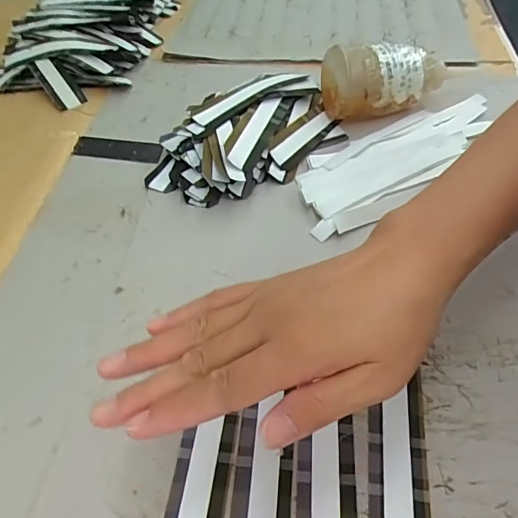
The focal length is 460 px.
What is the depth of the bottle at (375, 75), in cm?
44.5
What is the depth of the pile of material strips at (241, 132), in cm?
43.3
